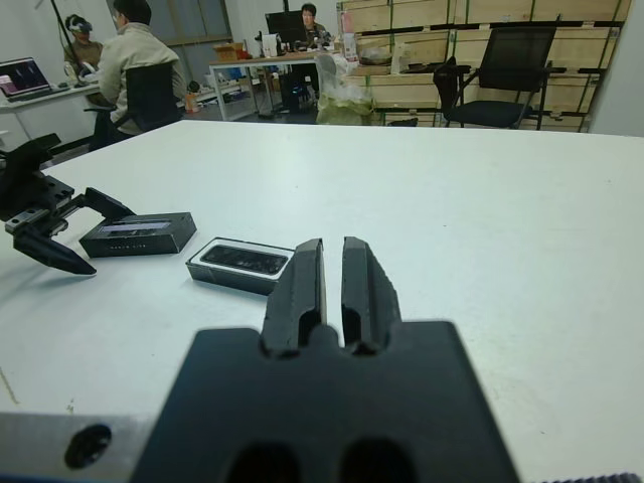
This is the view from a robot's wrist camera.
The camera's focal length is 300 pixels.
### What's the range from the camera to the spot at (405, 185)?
In this image, the depth of the spot at (405, 185) is roughly 0.445m.

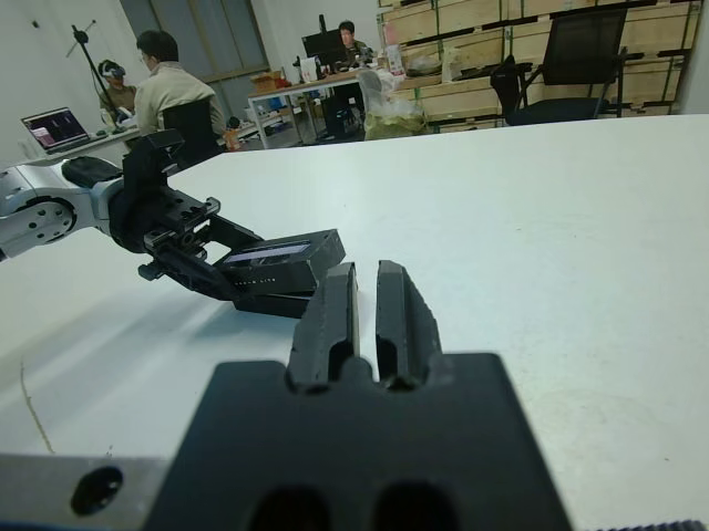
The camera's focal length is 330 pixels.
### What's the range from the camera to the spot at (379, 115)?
In this image, the depth of the spot at (379, 115) is roughly 2.559m.

